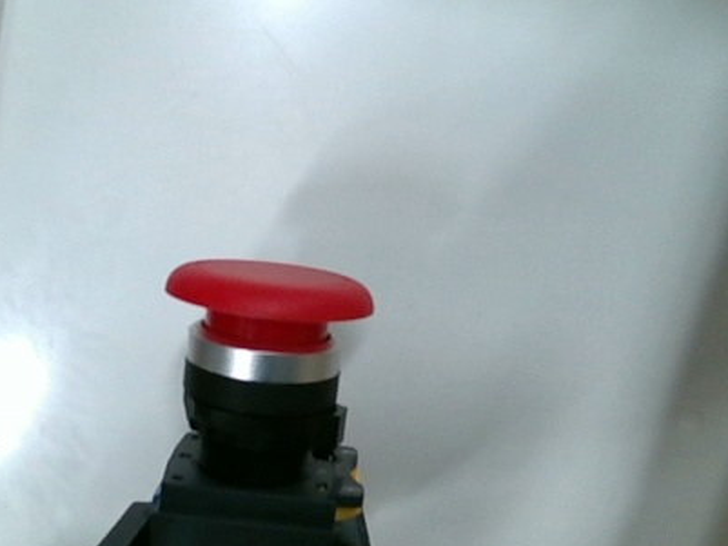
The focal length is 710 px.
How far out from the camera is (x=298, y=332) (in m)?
0.130

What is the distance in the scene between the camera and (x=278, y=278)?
0.441 ft

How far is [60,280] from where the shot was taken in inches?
11.43

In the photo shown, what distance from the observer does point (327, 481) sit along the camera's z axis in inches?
5.05

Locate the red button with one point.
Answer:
[267,316]

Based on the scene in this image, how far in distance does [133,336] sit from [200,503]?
18.7 centimetres

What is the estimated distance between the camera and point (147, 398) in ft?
0.970

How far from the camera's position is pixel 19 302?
11.37 inches

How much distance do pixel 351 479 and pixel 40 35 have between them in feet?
0.779

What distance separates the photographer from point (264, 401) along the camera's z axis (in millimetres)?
123

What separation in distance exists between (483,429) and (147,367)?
14.7 cm

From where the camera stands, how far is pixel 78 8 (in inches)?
10.97

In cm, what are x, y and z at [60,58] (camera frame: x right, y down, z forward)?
(-12.6, -9.0, 28.1)

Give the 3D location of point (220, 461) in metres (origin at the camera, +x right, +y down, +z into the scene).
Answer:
(-0.026, 0.034, 0.126)

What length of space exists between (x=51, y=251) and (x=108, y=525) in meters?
0.125
